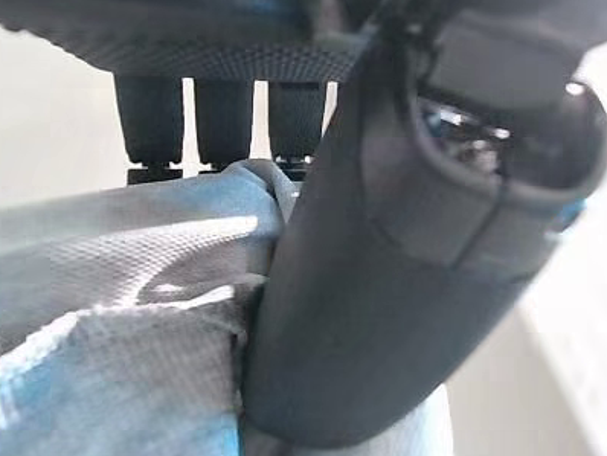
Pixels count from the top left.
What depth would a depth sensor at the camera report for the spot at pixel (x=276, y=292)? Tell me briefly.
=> 2.9 inches, roughly.
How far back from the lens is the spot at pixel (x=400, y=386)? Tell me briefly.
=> Roughly 2.9 inches.
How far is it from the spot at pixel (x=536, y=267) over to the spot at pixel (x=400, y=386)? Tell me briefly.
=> Looks like 1.1 inches.
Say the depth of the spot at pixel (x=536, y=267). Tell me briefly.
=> Roughly 2.5 inches from the viewpoint.
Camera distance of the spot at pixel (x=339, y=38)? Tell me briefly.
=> It's about 2.5 inches away.
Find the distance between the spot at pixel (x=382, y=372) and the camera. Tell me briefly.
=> That's 2.8 inches.
